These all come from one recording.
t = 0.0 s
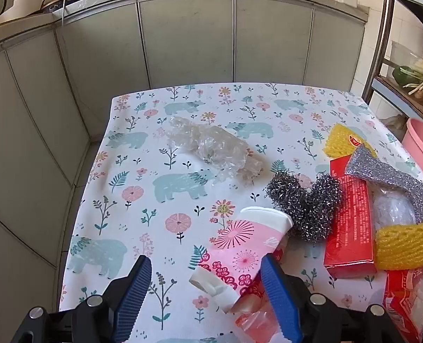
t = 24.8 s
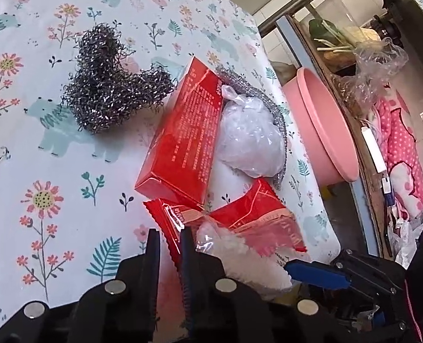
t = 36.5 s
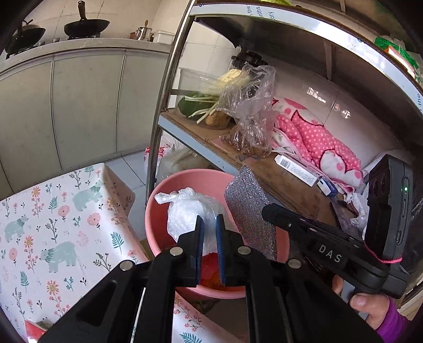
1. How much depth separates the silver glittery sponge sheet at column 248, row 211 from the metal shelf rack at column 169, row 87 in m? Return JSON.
{"value_m": 0.26}
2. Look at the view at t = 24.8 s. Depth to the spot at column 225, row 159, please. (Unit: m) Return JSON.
{"value_m": 0.22}
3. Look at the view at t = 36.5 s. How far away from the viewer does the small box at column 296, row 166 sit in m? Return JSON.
{"value_m": 0.39}
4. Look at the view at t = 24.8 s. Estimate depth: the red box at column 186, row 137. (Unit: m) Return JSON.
{"value_m": 0.17}
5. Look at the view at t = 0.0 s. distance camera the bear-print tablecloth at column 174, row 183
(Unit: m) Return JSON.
{"value_m": 0.22}
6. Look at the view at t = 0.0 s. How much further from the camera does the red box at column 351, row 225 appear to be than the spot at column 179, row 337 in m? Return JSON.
{"value_m": 0.03}
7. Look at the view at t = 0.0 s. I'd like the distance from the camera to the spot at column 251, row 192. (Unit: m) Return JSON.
{"value_m": 0.21}
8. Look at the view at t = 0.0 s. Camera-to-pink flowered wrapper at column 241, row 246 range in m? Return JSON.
{"value_m": 0.14}
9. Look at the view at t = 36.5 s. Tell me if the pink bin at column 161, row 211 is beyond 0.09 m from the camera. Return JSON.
{"value": true}
